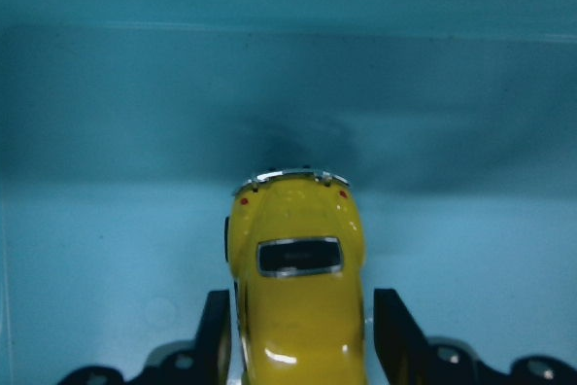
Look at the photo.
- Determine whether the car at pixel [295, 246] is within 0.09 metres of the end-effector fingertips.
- Yep.
